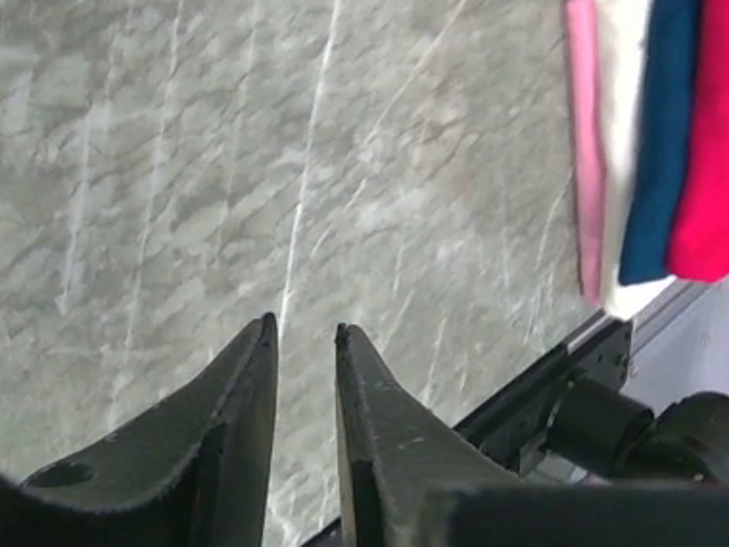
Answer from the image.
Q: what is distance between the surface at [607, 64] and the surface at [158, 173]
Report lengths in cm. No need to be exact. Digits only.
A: 28
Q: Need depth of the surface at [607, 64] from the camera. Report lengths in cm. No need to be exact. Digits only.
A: 43
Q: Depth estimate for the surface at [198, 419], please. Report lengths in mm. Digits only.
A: 94
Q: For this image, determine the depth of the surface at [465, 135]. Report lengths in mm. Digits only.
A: 406
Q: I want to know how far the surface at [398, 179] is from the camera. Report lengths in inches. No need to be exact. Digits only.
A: 15
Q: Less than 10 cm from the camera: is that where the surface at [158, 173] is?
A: No
